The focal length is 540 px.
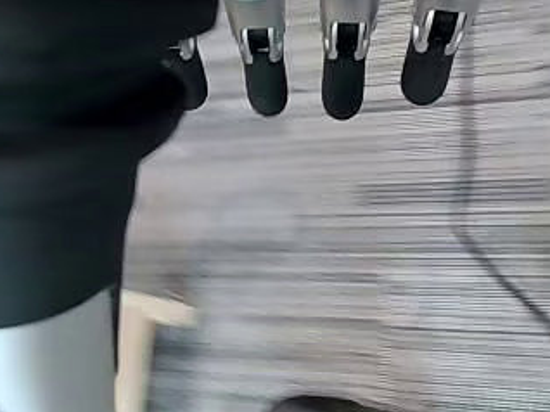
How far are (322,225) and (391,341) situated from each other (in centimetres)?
14.2

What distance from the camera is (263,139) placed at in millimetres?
638

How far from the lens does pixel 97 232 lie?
61mm

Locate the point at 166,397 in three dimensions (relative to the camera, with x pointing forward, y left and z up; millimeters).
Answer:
(610, 121, -215)

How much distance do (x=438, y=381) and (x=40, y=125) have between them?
533 millimetres

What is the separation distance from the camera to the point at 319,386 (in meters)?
0.557

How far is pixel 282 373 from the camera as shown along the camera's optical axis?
0.572m

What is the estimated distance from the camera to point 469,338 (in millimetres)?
520

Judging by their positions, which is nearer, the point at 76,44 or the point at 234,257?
the point at 76,44

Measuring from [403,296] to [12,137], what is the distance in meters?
0.531

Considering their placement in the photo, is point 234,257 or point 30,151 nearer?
point 30,151

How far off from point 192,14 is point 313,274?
1.750ft

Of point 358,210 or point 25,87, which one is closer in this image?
point 25,87

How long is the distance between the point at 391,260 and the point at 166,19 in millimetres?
525

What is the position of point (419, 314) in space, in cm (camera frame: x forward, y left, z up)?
(54.0, -14.6, -10.9)

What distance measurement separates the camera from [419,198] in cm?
56.6

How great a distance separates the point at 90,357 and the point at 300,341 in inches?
20.58

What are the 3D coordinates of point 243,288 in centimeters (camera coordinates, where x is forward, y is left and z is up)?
(60.7, 3.5, -9.2)

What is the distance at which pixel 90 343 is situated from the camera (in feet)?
0.219

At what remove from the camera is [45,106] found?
0.052 meters

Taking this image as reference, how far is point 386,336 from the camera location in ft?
1.790
